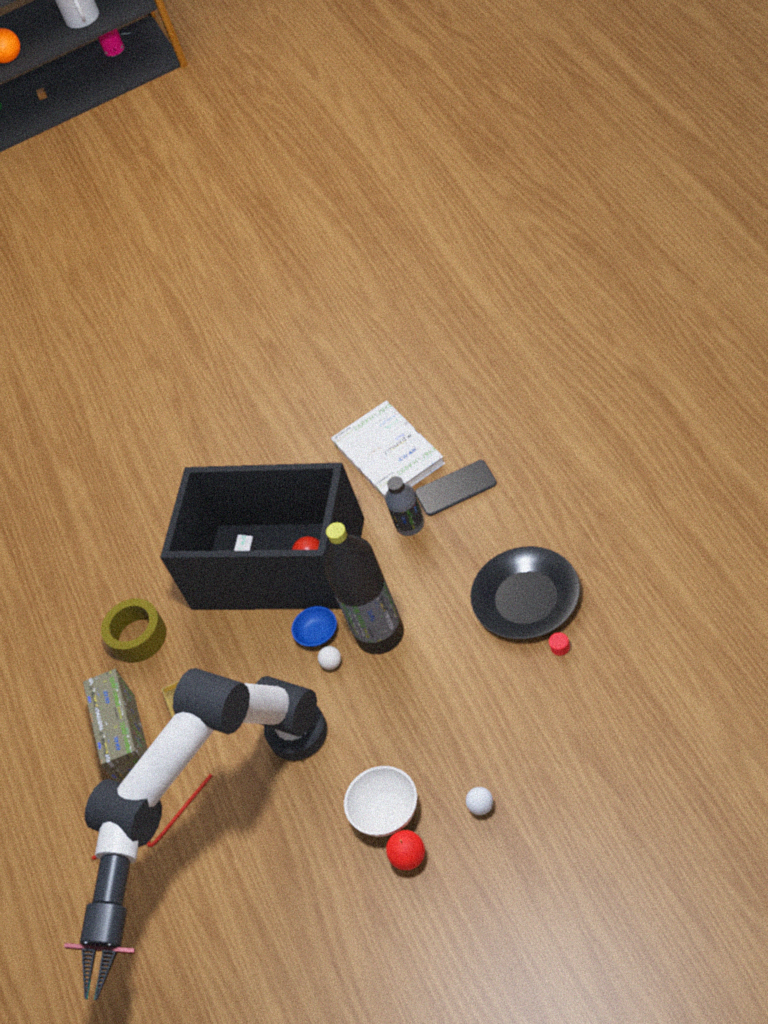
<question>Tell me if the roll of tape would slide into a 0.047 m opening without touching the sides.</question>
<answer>No</answer>
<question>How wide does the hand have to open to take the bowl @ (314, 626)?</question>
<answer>Approx. 0.08 m</answer>
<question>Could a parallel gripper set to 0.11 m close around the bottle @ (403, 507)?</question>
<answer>Yes</answer>
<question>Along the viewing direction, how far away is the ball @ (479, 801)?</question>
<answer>Approx. 2.31 m</answer>
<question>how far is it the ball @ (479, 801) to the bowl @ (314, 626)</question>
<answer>Approx. 0.48 m</answer>
